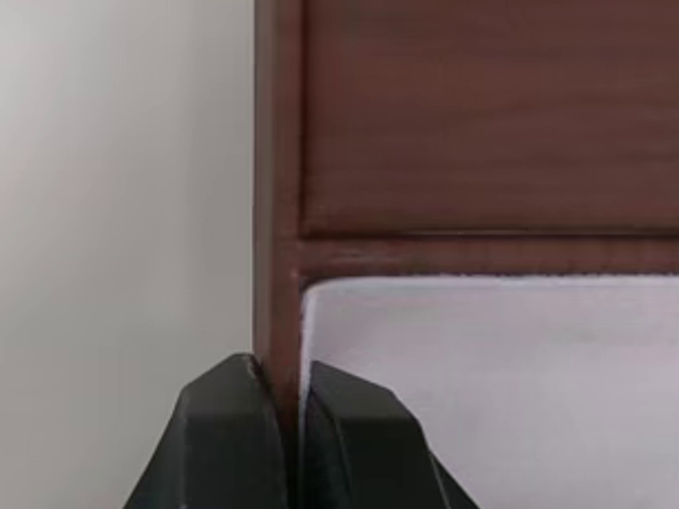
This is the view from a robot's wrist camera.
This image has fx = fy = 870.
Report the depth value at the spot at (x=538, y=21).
0.091 meters
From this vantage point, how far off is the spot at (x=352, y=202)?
0.087 meters
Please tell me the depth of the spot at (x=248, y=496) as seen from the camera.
0.067 meters
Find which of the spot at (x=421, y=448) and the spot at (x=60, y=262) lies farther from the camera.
the spot at (x=60, y=262)
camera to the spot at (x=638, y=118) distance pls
0.094 meters
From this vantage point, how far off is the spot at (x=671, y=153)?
0.094 meters
